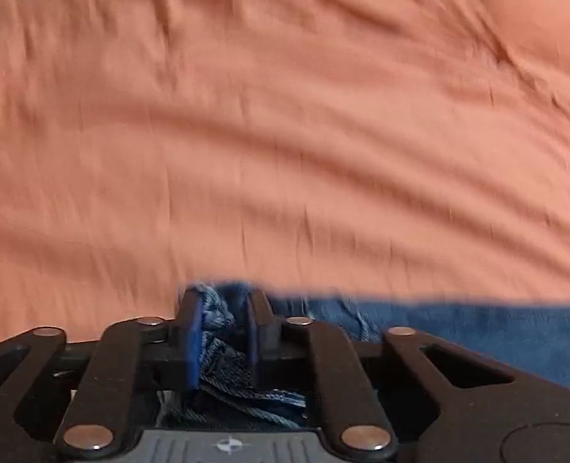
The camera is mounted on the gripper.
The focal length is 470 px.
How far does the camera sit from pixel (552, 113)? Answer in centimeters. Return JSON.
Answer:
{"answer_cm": 86.2}
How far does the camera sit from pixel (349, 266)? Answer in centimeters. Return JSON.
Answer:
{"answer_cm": 34.6}
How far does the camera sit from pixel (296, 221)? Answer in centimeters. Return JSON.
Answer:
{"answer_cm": 36.0}
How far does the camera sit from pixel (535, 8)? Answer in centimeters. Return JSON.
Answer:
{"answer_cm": 111.4}
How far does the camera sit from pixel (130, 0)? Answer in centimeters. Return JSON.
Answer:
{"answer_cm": 63.6}
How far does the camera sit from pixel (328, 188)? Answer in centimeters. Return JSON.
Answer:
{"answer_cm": 40.5}
